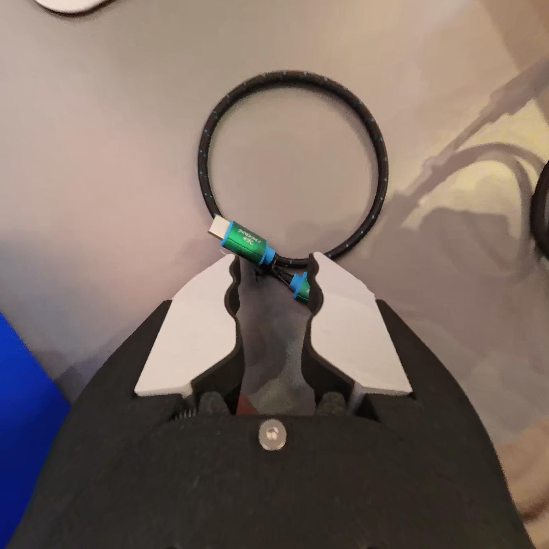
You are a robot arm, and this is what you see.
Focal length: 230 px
Please compare point (x=346, y=48) and point (x=338, y=277) and say which is nearer to the camera. Answer in JSON.
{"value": "point (x=338, y=277)"}
Estimate the real-world distance between point (x=516, y=271) and point (x=27, y=54). Give it in centimeters. Answer in JSON.
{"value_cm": 37}
Point (x=216, y=254) closer than 30 cm to the lens? Answer in JSON.
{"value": true}
I want to know how far point (x=109, y=116) is from the camera. Give it in centimeters. Answer in JSON.
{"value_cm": 15}
i need the depth for point (x=27, y=54)
Give it in centimeters. Answer in JSON.
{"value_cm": 15}
Calculate the distance from point (x=109, y=116) to point (x=338, y=277). Give it in centimeters. Answer in JSON.
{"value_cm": 18}
